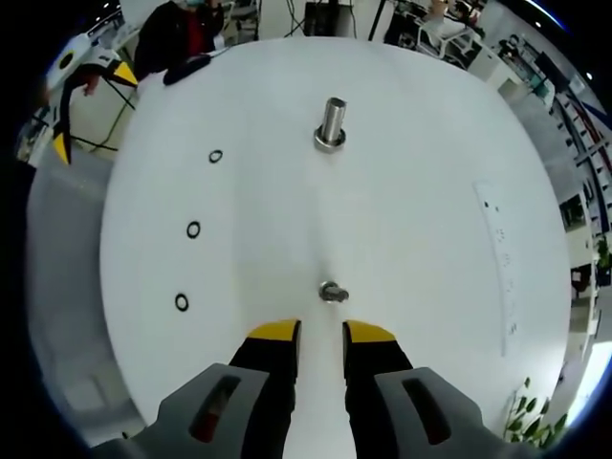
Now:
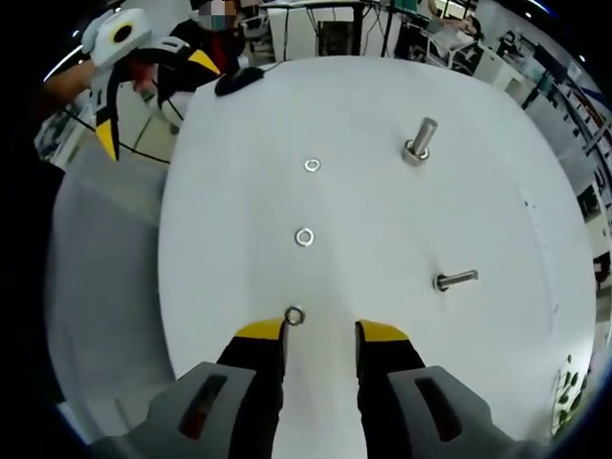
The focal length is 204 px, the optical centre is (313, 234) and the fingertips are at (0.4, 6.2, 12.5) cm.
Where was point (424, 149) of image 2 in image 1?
[336, 135]
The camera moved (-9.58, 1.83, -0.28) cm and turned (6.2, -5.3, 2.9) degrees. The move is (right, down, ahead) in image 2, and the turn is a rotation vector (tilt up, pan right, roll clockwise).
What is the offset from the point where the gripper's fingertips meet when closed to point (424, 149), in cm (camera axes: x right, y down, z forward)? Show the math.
In image 1: (336, 135)
Lens distortion: too large to triangulate
Depth by eye ≈ 20.6 cm
Right of the camera ≈ 13.5 cm
Down from the camera ≈ -10.3 cm
Offset = (right, down, depth) - fingertips = (13.5, -10.3, 20.6) - (0.4, 6.2, 12.5) = (13.1, -16.5, 8.1) cm
Between the fingers? no
